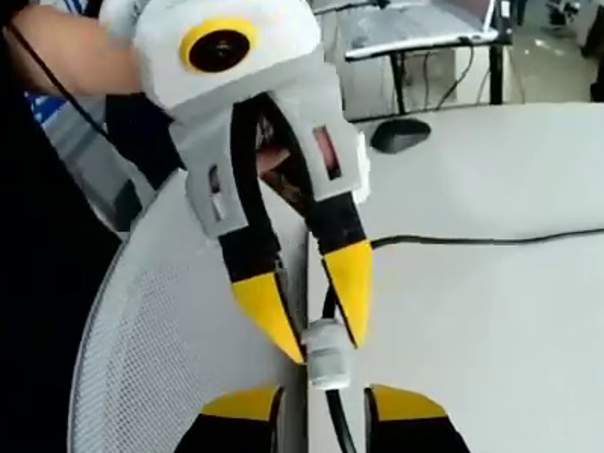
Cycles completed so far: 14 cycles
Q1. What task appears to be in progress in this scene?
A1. Handling a cable fitting with grippers

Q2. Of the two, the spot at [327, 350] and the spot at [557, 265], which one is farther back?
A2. That's the spot at [557, 265].

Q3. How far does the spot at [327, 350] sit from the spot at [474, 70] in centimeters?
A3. Best guess: 207.6 centimeters.

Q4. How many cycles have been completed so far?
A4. 14 cycles

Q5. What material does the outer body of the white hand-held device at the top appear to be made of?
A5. It appears to be made of plastic.

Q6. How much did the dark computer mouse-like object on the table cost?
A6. The price of that object cannot be determined from the photo.

